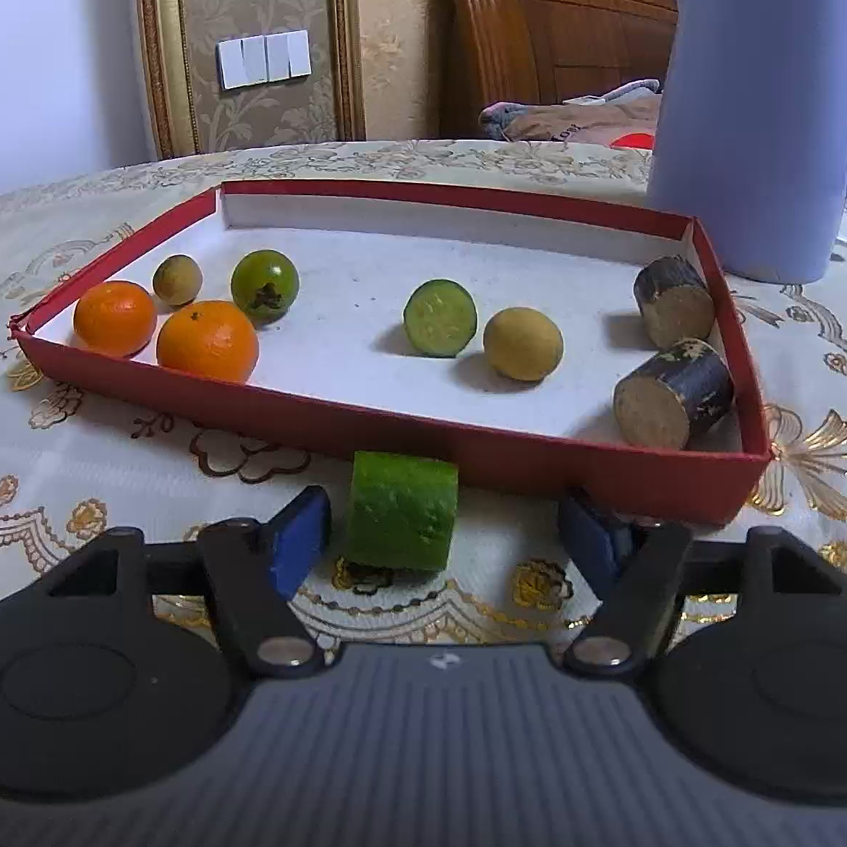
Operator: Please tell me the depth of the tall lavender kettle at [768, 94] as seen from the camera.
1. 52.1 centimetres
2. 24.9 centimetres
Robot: 2
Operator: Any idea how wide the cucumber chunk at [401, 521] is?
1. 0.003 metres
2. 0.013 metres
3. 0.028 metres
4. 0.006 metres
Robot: 3
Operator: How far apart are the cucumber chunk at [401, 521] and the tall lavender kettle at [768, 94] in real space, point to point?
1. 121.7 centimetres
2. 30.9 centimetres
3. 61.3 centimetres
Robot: 2
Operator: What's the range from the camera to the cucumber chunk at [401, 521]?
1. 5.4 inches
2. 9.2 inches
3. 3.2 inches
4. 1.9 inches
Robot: 1
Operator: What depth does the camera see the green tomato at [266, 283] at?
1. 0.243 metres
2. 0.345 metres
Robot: 1
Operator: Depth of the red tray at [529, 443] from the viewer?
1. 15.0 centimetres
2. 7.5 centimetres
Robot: 1
